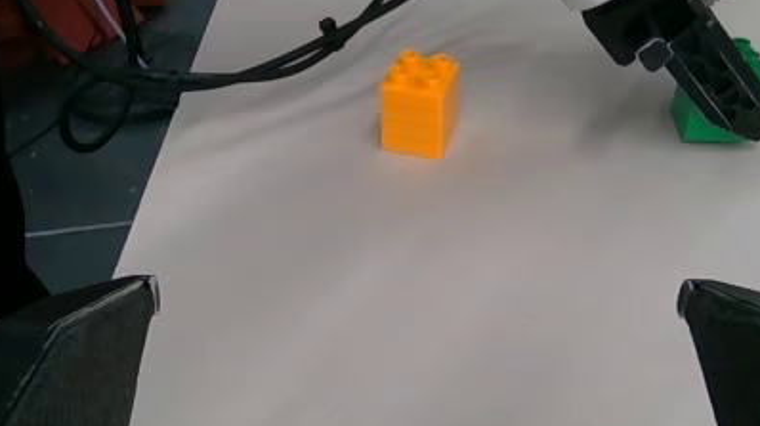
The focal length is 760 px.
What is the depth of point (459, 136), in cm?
36.5
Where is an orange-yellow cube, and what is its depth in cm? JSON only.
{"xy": [422, 106], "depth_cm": 33.6}
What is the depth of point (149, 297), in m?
0.097
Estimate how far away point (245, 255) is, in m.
0.309
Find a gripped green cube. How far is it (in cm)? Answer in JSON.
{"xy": [697, 128], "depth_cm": 34.6}
